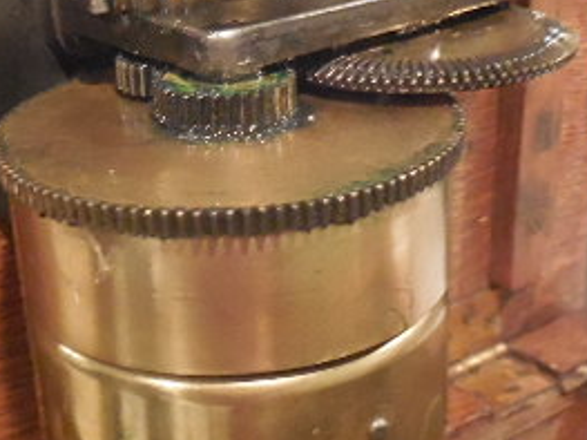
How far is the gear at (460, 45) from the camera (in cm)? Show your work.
Edges: (319, 88), (557, 20)
Physical size ≈ 5.5 cm
Size in pixels = sqrt((557 - 319)^2 + (88 - 20)^2) = 248 px
Focal length ≈ 1030 px
Distance = focal length * physical size / size in pixels = 1030 * 5.5 / 248 = 22.8 cm
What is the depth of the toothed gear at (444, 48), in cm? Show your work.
Edges: (319, 88), (558, 22)
Physical size ≈ 5.5 cm
Size in pixels = sqrt((558 - 319)^2 + (88 - 22)^2) = 248 px
Distance = focal length * physical size / size in pixels = 1030 * 5.5 / 248 = 22.8 cm
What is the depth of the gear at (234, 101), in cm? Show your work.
Edges: (149, 106), (300, 104)
Physical size ≈ 2.9 cm
Size in pixels = sqrt((300 - 149)^2 + (106 - 104)^2) = 151 px
Distance = focal length * physical size / size in pixels = 1030 * 2.9 / 151 = 19.8 cm
